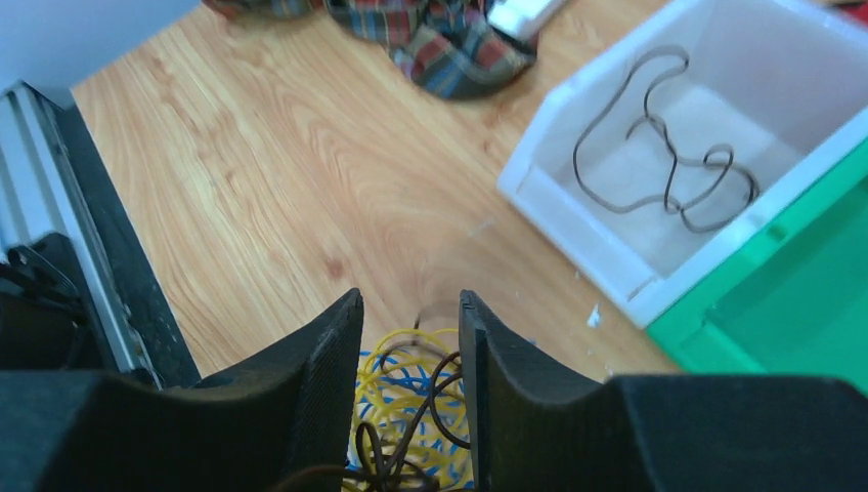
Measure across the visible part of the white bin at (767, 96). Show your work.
True size ≈ 12.1 cm
Edges: (622, 40), (774, 214)
Size in the image = √((774 - 622)² + (214 - 40)²) = 231 px
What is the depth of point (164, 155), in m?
0.380
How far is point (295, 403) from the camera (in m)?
0.071
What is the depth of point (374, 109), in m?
0.359
